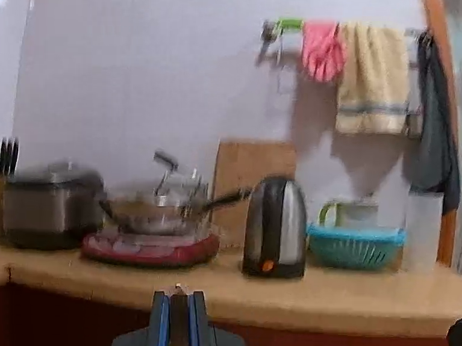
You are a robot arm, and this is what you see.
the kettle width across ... 13.6cm
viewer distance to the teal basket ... 85.8cm
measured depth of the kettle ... 77.5cm
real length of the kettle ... 21.9cm
